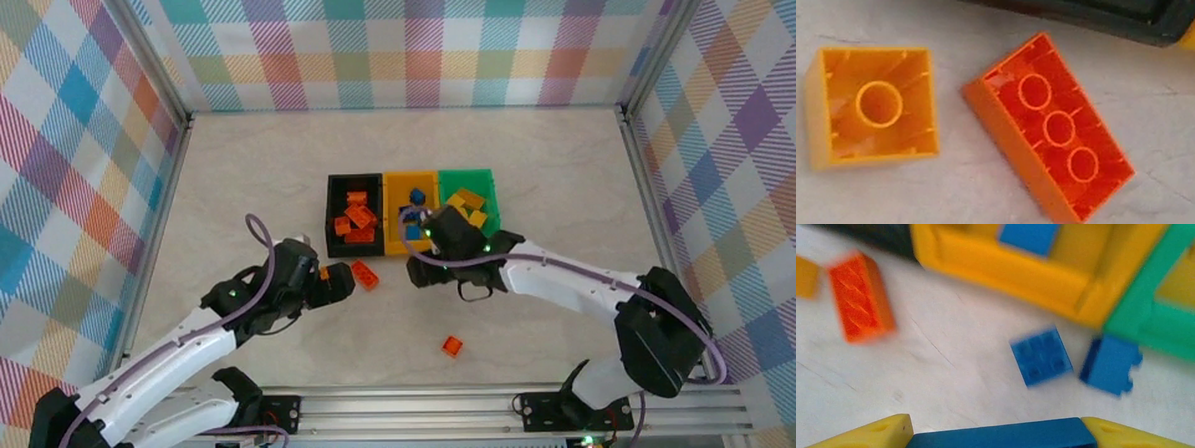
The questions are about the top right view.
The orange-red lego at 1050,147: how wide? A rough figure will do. It's about 4 cm across.
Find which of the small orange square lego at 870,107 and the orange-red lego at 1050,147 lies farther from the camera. It's the orange-red lego.
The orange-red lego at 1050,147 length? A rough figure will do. 6 cm end to end.
